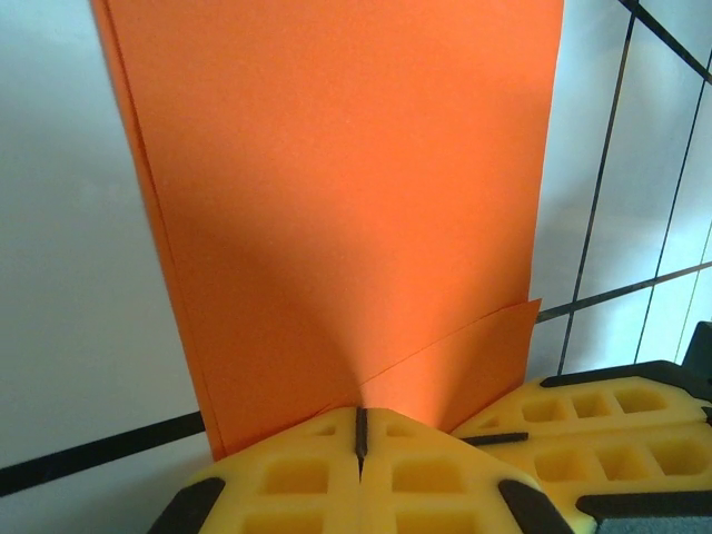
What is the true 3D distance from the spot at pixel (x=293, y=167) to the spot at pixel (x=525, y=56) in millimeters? about 72 millimeters
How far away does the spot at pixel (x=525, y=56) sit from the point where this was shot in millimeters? about 106 millimeters
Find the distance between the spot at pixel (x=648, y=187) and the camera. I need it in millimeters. about 187 millimeters
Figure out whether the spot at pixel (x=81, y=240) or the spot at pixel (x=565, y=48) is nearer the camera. the spot at pixel (x=81, y=240)
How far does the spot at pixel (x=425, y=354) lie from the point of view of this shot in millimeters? about 107 millimeters
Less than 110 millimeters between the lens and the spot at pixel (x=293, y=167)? yes
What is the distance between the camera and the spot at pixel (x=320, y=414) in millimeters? about 87 millimeters
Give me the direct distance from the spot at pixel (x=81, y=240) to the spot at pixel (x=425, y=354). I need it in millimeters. about 77 millimeters
